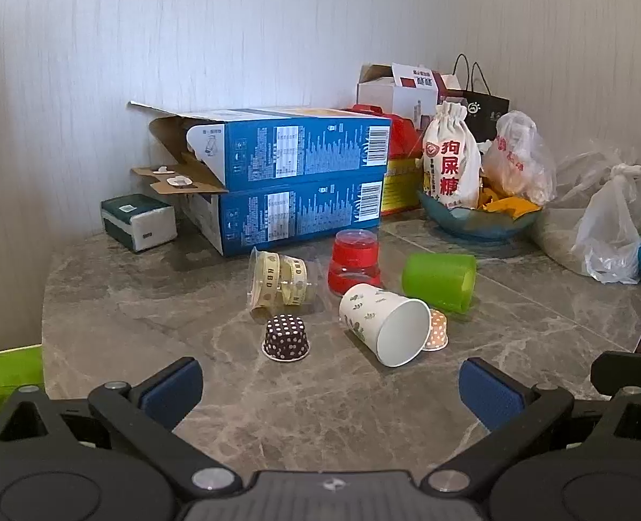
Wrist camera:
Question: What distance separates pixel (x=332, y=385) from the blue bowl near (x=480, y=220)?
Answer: About 0.418 metres.

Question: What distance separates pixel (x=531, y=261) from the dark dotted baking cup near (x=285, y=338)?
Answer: About 0.472 metres.

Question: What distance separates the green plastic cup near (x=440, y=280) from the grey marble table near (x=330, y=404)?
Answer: About 0.208 metres.

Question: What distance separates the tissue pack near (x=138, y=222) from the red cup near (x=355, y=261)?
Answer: About 0.357 metres.

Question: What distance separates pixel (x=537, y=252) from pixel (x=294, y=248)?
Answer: About 0.442 metres.

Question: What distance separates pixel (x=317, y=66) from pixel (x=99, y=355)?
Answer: About 0.755 metres.

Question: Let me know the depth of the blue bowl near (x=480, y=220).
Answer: About 0.633 metres.

